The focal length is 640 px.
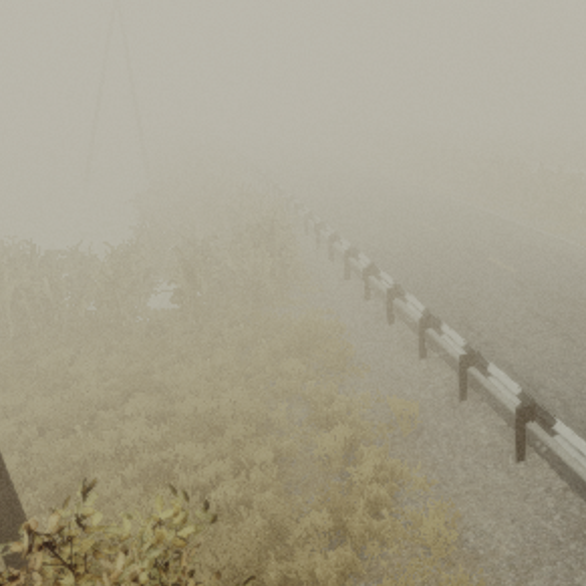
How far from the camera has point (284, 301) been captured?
16954 mm

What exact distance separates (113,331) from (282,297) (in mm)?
4142

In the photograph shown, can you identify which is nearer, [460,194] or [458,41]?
[460,194]

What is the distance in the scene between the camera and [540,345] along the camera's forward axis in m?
12.0

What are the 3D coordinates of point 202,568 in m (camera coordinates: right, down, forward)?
(-0.87, 2.88, 7.08)

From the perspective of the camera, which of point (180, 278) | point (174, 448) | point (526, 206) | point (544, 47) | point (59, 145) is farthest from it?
point (59, 145)

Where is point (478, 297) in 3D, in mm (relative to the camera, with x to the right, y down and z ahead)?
(4556, 79, 15146)

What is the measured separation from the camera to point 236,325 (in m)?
15.7

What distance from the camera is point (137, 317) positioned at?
1765 cm

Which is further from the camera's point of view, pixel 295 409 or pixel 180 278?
pixel 180 278

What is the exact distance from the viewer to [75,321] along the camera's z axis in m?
15.6

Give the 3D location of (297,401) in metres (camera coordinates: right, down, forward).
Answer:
(0.16, 1.89, 11.48)

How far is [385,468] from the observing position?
8845 mm

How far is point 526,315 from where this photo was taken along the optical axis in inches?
536

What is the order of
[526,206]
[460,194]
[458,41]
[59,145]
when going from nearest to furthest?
[526,206], [460,194], [458,41], [59,145]

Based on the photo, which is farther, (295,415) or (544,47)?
(544,47)

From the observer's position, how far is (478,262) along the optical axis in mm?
17944

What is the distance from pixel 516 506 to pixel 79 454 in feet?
20.3

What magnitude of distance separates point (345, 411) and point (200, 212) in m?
15.8
